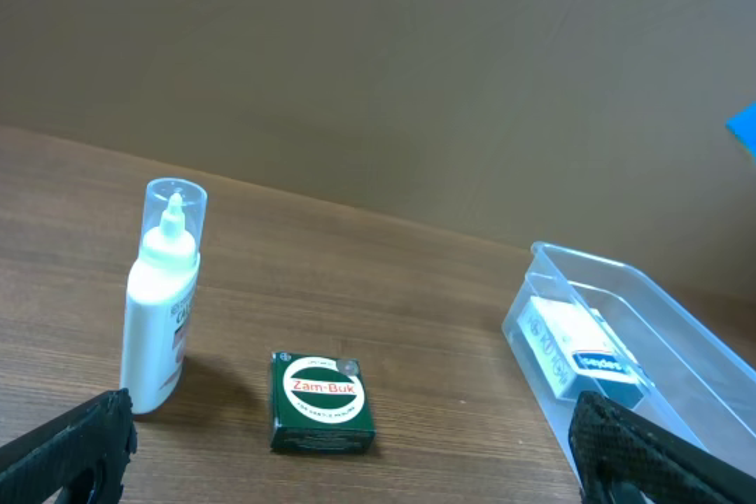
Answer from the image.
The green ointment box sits 28.2 centimeters from the camera.
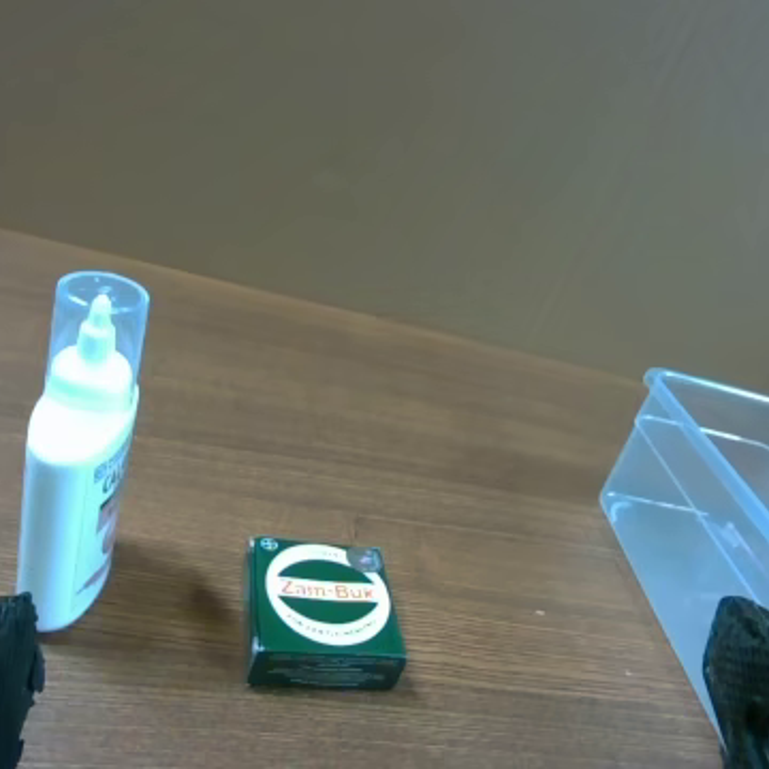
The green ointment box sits 27.9 centimeters from the camera.
